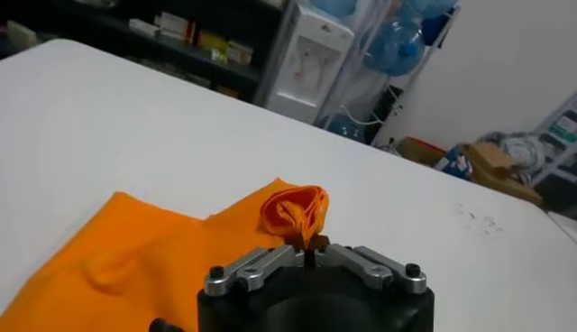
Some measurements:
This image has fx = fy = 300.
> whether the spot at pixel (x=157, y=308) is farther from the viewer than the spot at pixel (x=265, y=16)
No
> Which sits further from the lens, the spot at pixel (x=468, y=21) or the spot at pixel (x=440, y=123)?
The spot at pixel (x=440, y=123)
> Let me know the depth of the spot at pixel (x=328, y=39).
1.46 m
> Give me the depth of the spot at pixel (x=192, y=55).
1.56 m
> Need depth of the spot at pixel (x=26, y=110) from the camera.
0.36 m
